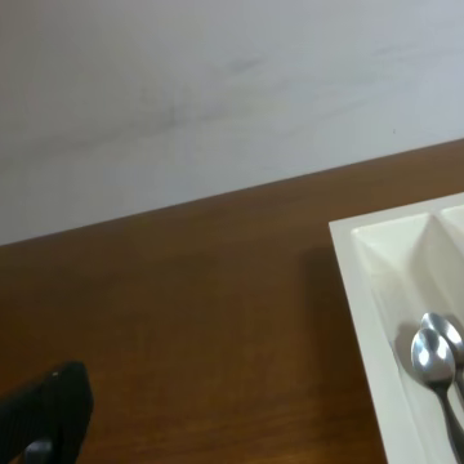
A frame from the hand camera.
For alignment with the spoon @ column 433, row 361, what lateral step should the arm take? right by 94 mm
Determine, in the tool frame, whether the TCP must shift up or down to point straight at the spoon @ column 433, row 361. down
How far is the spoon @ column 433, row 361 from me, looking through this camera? 272 mm
